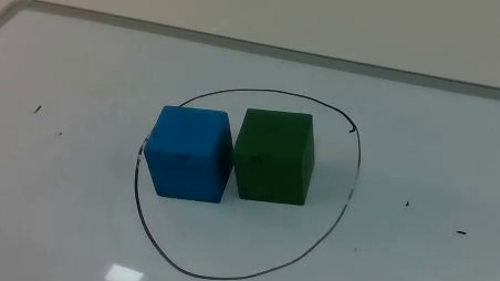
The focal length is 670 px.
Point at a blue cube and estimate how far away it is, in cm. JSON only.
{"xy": [188, 147], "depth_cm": 47.8}
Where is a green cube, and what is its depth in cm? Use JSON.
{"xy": [274, 158], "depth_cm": 47.0}
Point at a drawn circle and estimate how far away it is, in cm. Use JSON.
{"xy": [331, 108], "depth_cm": 58.1}
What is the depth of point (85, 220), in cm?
50.5
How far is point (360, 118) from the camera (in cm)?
57.0
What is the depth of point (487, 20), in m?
0.67
